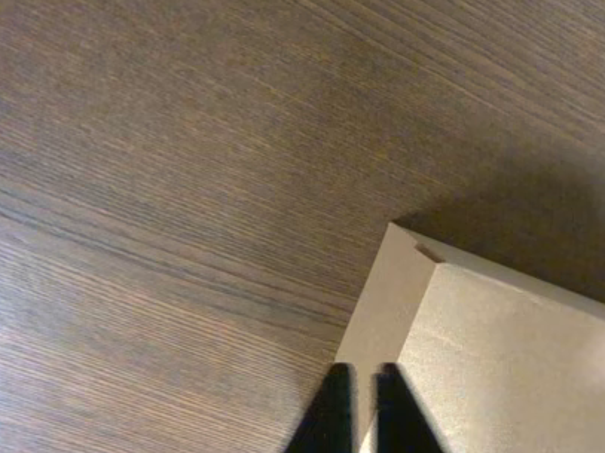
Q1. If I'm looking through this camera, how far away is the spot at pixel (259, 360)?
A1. Approx. 0.288 m

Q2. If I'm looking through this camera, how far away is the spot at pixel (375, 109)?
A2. Approx. 0.268 m

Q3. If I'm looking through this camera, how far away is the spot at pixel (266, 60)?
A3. Approx. 0.264 m

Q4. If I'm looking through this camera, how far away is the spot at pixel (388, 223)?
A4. Approx. 0.277 m

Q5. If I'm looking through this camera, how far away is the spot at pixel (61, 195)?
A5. Approx. 0.275 m

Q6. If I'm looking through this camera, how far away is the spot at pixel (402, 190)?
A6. Approx. 0.274 m

